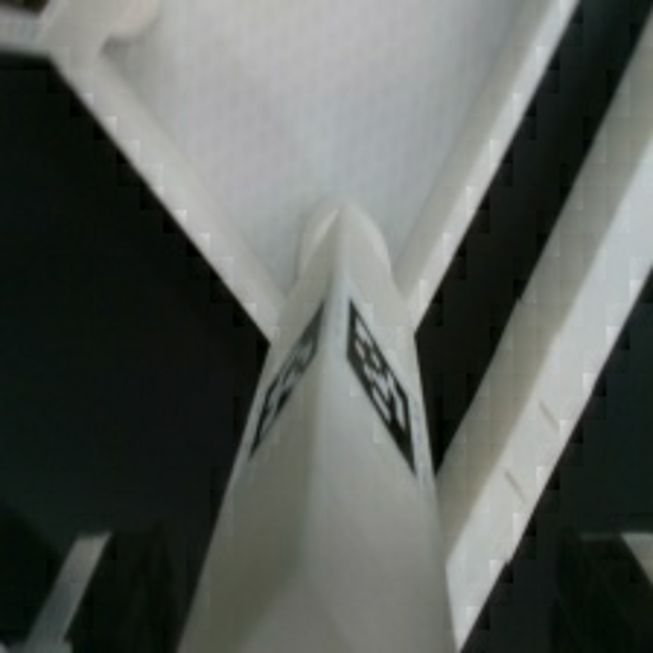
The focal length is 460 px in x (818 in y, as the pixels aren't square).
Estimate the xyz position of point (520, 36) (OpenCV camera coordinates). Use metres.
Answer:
(0.068, -0.058, 0.166)

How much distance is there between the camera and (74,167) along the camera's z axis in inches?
6.77

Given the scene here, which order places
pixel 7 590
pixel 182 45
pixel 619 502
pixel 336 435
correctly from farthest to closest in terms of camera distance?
1. pixel 619 502
2. pixel 7 590
3. pixel 182 45
4. pixel 336 435

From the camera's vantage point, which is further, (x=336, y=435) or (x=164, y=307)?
(x=164, y=307)

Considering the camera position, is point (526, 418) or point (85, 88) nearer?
point (85, 88)

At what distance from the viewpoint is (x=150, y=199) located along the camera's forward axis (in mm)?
177

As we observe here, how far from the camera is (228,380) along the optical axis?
0.191 m

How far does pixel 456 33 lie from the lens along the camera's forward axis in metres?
0.180

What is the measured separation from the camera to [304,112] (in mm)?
178

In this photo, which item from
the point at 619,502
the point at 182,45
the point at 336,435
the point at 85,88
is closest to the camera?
the point at 336,435

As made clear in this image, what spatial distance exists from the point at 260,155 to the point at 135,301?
0.059 metres

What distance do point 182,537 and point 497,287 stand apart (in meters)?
0.149

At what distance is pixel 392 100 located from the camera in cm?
18.1

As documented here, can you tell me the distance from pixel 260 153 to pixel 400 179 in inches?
2.21

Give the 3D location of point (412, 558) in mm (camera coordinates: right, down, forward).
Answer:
(13, 21, 73)

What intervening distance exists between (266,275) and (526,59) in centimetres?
10.1

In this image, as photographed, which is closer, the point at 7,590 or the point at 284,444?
the point at 284,444

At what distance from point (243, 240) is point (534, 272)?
12.4 cm

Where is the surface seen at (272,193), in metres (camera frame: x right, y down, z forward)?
(-0.023, -0.028, 0.181)

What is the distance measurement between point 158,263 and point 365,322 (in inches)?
4.20

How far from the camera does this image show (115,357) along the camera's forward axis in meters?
0.184

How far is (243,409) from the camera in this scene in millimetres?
194

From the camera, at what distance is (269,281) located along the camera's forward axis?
0.176m
